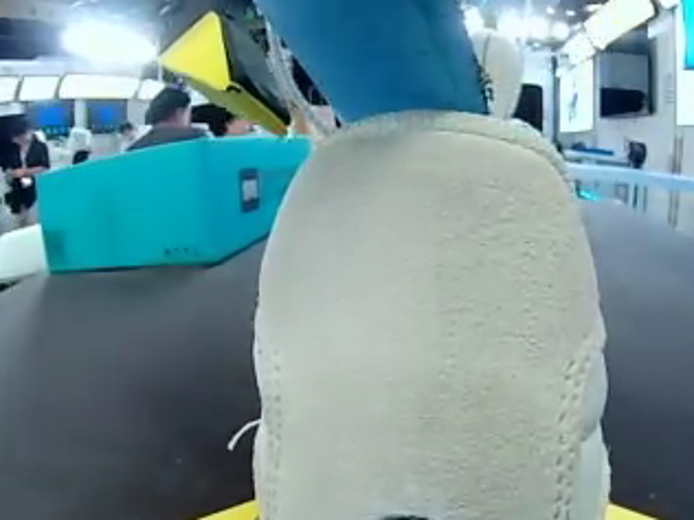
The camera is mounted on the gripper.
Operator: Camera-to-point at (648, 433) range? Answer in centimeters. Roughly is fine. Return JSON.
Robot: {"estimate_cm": 16}
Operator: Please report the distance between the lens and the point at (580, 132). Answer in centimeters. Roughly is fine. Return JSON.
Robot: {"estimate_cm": 535}
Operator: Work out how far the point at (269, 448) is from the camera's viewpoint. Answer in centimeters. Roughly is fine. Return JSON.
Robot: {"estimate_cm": 8}
